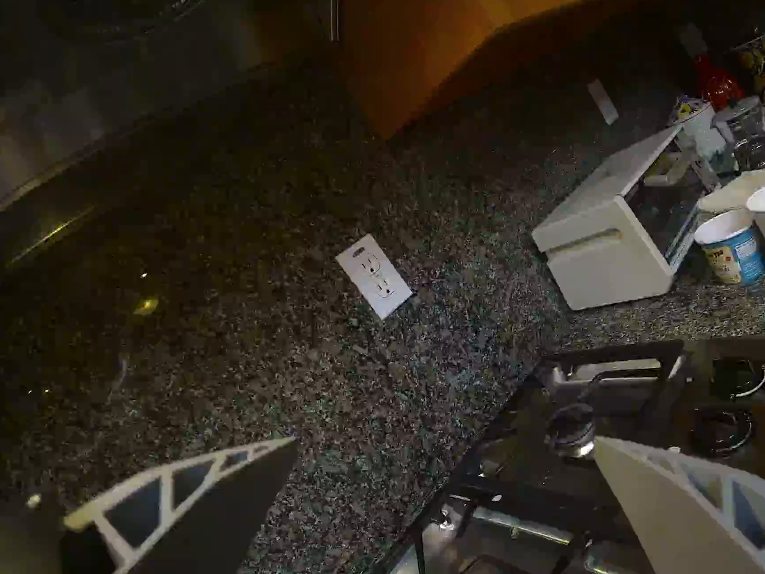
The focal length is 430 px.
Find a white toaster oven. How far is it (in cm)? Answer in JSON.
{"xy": [616, 241], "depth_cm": 69.4}
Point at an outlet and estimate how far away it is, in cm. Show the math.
Position in the image: (364, 262)
Endpoints: (352, 245), (397, 307)
Size in pixels = sqrt((397 - 352)^2 + (307 - 245)^2) = 77 px
Real size: about 11.1 cm
Distance = focal length * real size / size in pixels = 430 * 11.1 / 77 = 62.0 cm
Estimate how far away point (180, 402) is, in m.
0.477
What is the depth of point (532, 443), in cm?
57.3
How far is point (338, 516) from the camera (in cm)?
56.4
